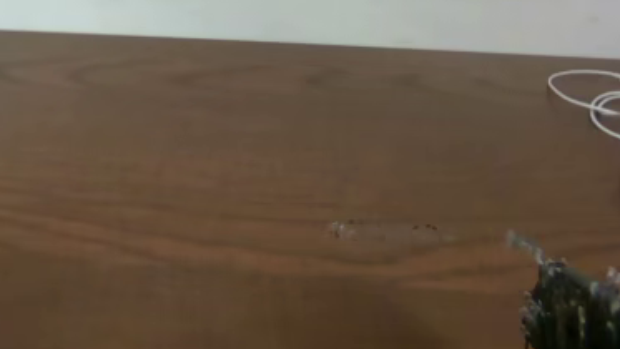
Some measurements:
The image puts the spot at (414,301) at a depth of 323mm.
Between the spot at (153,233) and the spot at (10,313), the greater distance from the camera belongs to the spot at (153,233).
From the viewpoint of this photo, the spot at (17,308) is 291mm away.
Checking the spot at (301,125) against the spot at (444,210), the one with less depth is the spot at (444,210).
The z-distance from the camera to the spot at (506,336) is 308mm.
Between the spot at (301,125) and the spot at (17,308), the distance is 264mm.
